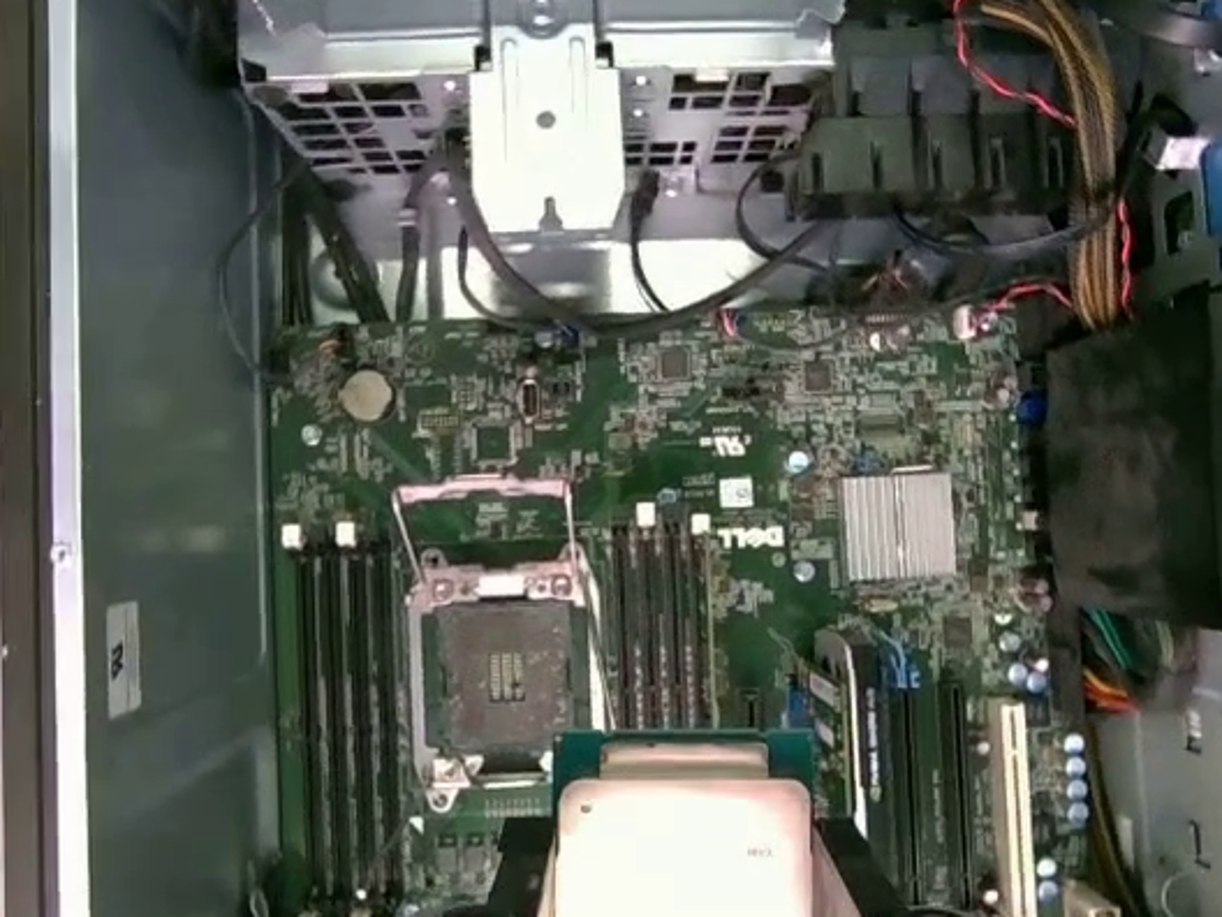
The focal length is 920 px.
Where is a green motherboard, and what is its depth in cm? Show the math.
Location: (700, 524)
Endpoints: (275, 625), (1041, 602)
Apparent size = √((1041 - 275)² + (625 - 602)²) = 766 px
True size ≈ 30.5 cm
Distance from the camera = focal length · true size / apparent size = 920 · 30.5 / 766 = 36.6 cm
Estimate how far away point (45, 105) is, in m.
0.218
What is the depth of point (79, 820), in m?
0.212
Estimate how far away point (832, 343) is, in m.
0.375
